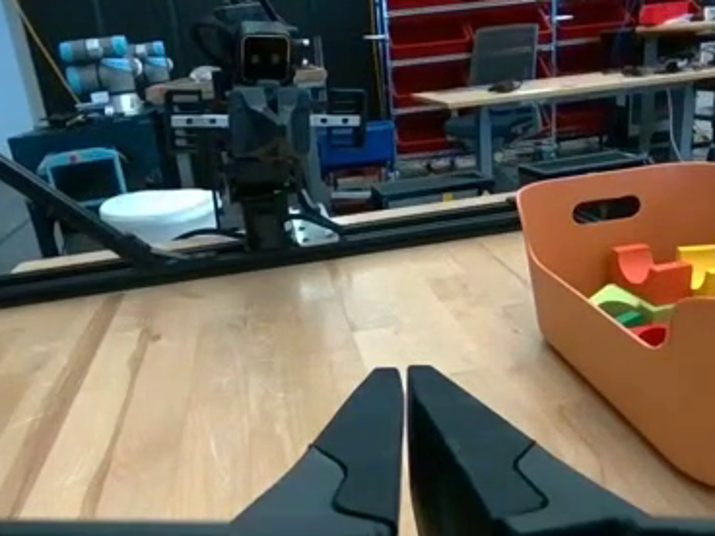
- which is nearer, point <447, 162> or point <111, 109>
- point <111, 109>
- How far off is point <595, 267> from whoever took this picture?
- 53.4 cm
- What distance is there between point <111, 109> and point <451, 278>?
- 235.7 cm
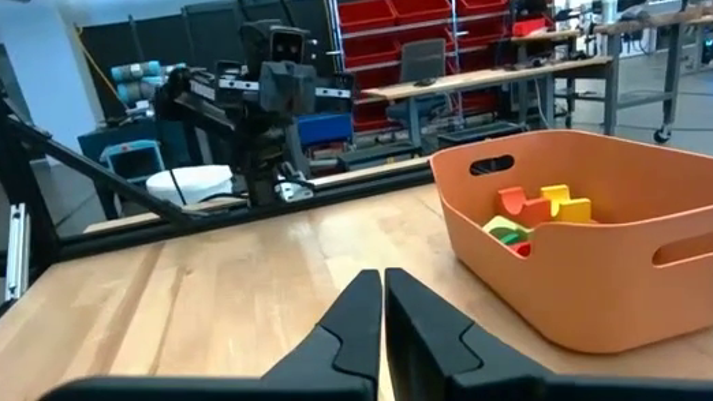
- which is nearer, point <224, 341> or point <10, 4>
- point <224, 341>
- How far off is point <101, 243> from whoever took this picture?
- 71.0 cm
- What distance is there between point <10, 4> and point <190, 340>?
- 566.9 cm
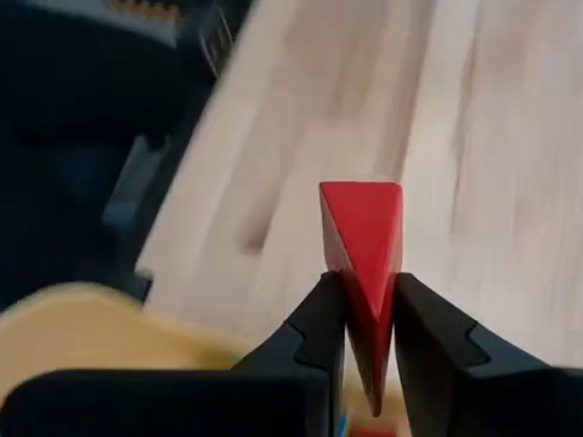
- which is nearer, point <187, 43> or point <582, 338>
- point <582, 338>
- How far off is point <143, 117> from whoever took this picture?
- 72.6 cm
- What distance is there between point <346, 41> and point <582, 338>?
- 33.0 cm
